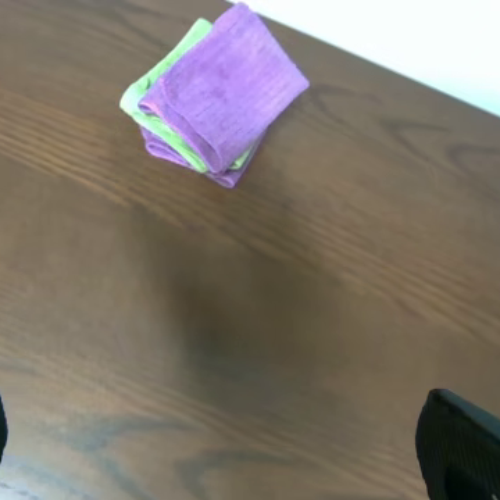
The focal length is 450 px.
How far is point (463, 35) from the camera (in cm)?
58.7
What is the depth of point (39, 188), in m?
0.448
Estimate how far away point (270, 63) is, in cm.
46.3
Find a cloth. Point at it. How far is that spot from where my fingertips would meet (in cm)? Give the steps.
Where the fingertips would meet: at (203, 410), depth ≈ 9.5 cm
Cloth: at (221, 95), depth ≈ 43.9 cm
Ahead = object depth - fingertip depth = 43.9 - 9.5 = 34.4 cm
Right of the fingertips ≈ 1.4 cm
Down from the fingertips ≈ -18.5 cm
Total distance = √(ahead² + right² + down²) = √(34.4² + 1.4² + (-18.5)²) = 39.1 cm
